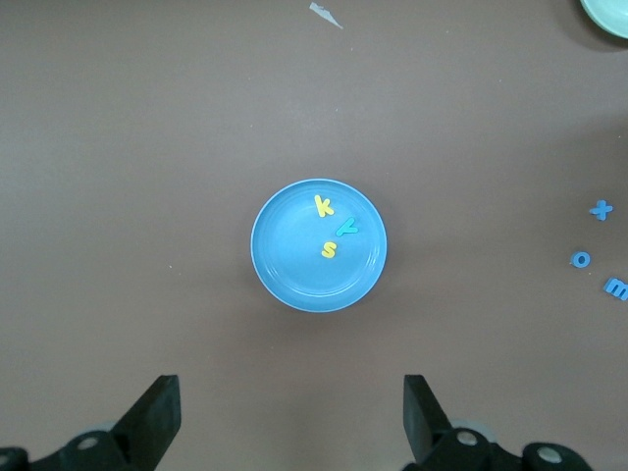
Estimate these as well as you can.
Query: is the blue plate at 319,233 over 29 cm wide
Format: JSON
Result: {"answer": false}
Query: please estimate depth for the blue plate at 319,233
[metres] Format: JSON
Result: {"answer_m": 0.566}
